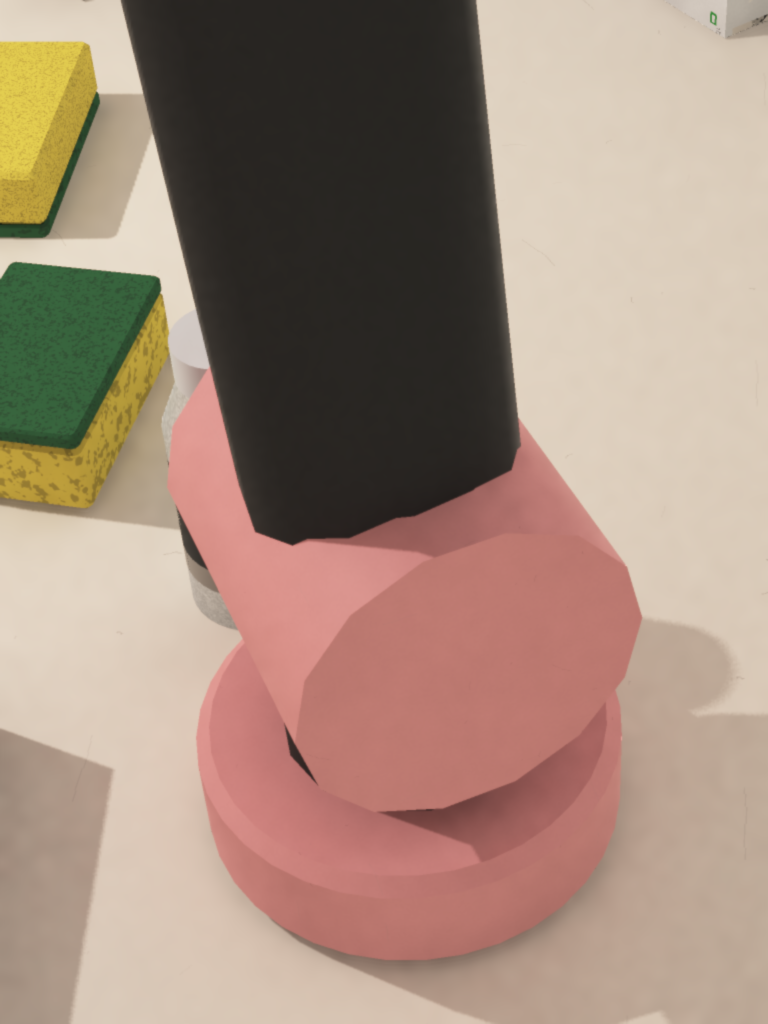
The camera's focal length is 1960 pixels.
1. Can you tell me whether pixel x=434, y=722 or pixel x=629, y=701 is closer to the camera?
pixel x=434, y=722
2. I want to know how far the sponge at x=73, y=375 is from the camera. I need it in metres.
approx. 0.642 meters
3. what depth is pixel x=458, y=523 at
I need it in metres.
approx. 0.427 meters
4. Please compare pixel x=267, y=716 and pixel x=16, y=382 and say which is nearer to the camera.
pixel x=267, y=716
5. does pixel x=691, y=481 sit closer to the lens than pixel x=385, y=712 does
no
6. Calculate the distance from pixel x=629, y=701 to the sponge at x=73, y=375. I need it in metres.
approx. 0.212 meters
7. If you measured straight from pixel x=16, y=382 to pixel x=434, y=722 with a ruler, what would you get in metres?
approx. 0.245 meters
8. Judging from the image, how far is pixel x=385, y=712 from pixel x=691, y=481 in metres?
approx. 0.220 meters
